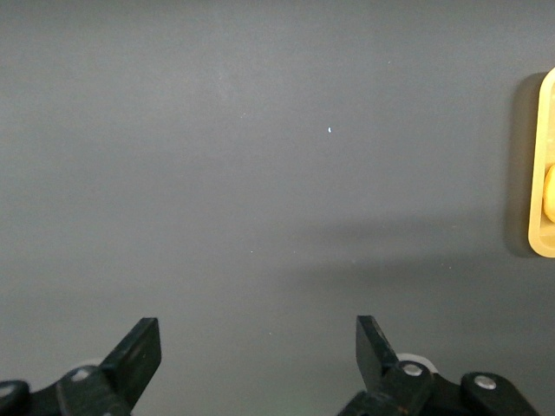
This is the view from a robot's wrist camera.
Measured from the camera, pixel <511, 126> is 46cm away.
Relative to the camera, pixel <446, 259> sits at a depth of 51cm.
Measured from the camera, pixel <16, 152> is 52cm away.
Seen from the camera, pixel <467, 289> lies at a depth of 51cm.
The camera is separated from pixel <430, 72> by 46cm.
